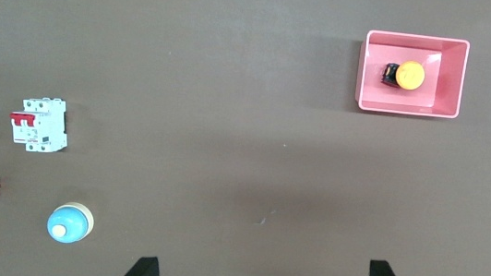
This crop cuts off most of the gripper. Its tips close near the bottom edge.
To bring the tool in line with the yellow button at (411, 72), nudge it right.
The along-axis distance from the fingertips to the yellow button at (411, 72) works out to 0.331 metres.
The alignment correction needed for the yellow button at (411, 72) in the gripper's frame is 0.176 metres to the right and 0.112 metres up.
